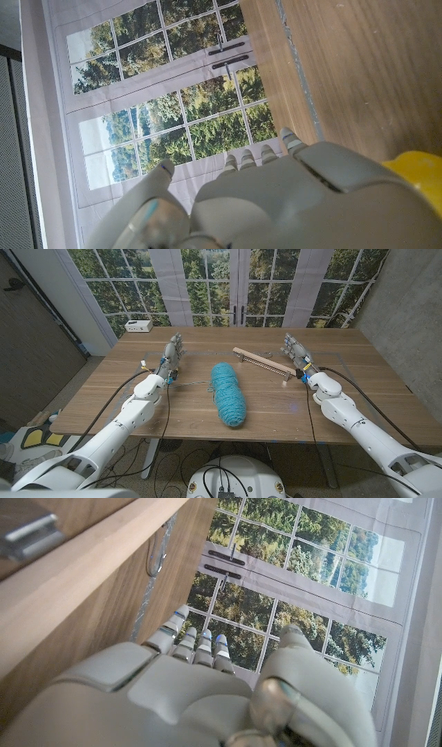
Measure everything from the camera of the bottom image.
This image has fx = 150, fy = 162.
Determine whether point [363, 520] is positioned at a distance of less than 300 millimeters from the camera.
No.
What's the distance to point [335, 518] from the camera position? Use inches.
Point [335, 518] sits about 21.0 inches away.
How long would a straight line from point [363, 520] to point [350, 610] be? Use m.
Around 0.311 meters, point to point.
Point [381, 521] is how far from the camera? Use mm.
I'd say 544 millimeters.
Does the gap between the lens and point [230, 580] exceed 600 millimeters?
No.
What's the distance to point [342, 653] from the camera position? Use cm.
That's 48.8 centimeters.
